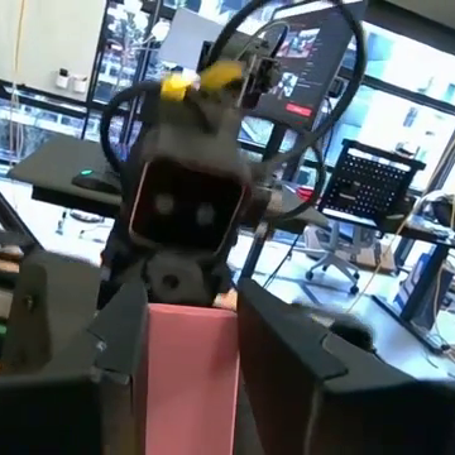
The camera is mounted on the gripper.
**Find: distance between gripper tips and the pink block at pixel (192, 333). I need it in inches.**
About 0.8 in from the pink block at pixel (192, 333).

